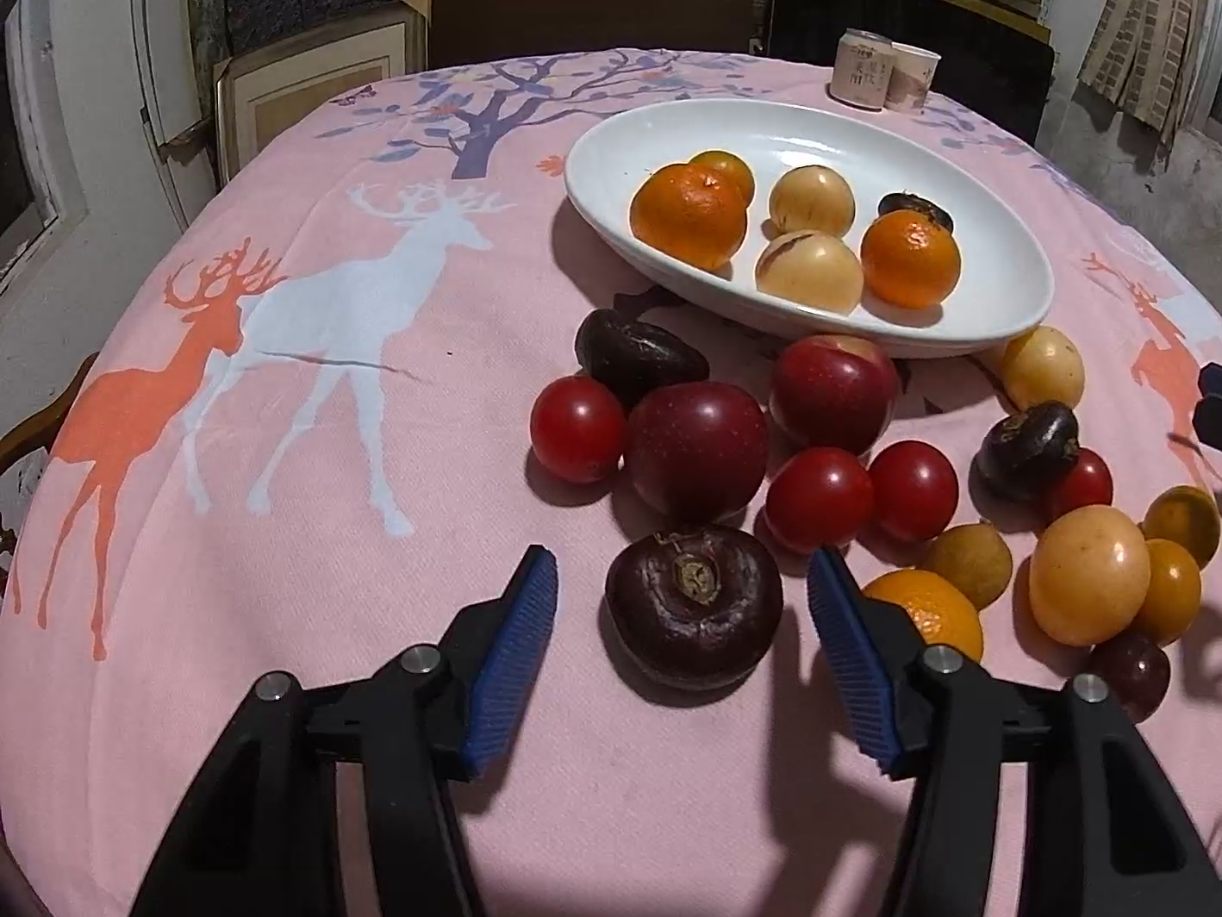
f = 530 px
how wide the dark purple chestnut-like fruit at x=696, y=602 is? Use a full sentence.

A gripper closing on the dark purple chestnut-like fruit at x=696, y=602 needs an opening of about 39 millimeters.

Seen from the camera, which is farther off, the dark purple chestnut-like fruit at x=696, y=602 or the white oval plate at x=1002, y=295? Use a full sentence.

As for the dark purple chestnut-like fruit at x=696, y=602 and the white oval plate at x=1002, y=295, the farther away is the white oval plate.

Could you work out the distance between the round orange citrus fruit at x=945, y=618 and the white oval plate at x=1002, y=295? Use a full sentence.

A straight line from the round orange citrus fruit at x=945, y=618 to the white oval plate at x=1002, y=295 would be 202 millimeters long.

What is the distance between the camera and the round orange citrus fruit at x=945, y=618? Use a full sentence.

The depth at the round orange citrus fruit at x=945, y=618 is 95 millimeters.

